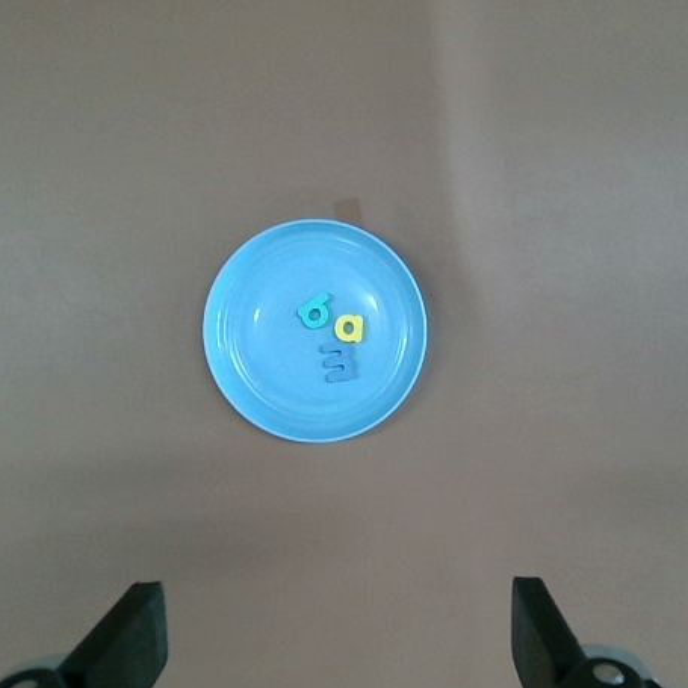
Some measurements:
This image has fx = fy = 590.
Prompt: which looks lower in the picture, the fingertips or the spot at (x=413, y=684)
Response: The spot at (x=413, y=684)

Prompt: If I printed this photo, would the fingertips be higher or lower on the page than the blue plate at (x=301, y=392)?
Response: Lower

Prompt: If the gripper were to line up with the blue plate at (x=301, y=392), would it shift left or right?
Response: Left

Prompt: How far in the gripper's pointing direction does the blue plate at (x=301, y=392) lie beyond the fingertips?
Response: 37.8 cm

